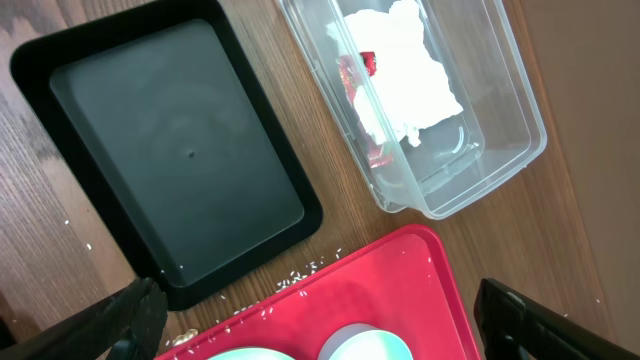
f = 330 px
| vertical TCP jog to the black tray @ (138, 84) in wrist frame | 1.6 centimeters up |
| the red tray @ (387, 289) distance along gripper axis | 24.6 centimeters |
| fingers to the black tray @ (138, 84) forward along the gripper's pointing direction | 26.7 centimeters |
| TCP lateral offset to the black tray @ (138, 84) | 18.5 centimeters left |
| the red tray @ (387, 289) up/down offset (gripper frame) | 24.0 centimeters down |
